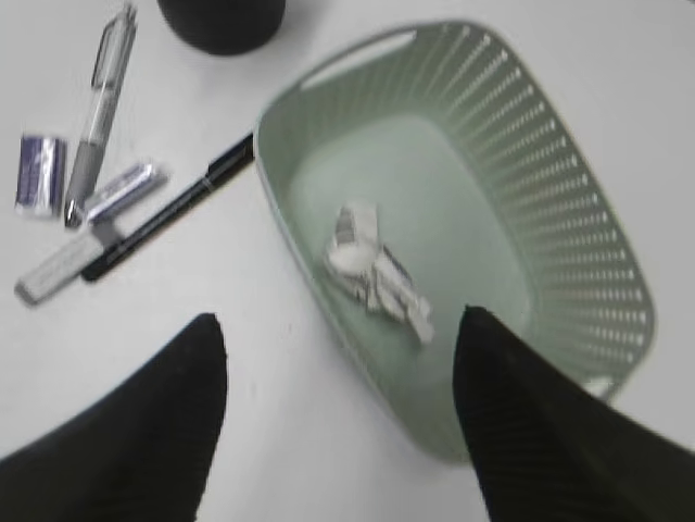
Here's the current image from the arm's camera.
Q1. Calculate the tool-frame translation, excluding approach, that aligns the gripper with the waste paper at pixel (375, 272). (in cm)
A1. 2.2 centimeters to the right; 7.5 centimeters down

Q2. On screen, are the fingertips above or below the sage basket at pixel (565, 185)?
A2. below

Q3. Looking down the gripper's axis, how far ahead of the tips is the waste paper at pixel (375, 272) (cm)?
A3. 18.1 centimeters

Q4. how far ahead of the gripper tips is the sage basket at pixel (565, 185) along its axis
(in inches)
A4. 6.9 inches

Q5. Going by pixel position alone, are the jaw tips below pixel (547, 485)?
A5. no

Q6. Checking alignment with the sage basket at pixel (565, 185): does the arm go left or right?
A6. right

